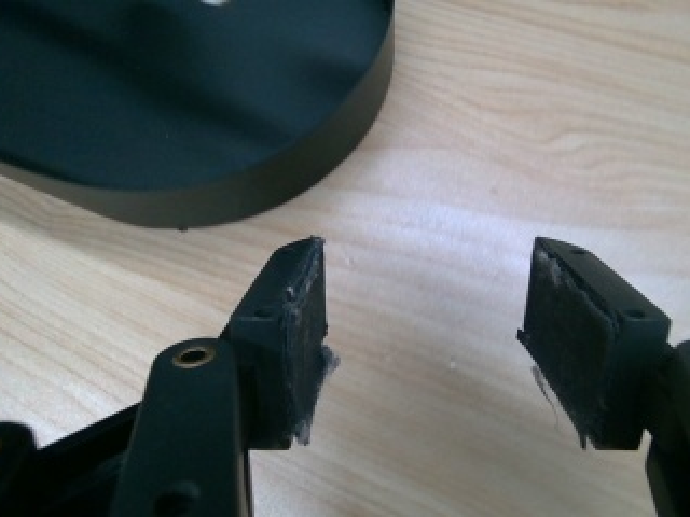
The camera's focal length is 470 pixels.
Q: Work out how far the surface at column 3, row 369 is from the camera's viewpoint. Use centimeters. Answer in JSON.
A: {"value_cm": 15.8}
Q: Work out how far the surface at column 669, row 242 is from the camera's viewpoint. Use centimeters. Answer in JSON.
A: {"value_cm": 15.0}
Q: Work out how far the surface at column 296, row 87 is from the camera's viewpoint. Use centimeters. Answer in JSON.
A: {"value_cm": 18.0}
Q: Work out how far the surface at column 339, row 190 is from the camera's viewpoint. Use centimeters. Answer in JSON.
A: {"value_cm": 16.7}
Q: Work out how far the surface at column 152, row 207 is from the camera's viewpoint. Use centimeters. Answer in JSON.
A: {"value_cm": 15.1}
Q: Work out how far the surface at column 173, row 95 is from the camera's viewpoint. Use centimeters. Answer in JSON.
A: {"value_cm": 18.3}
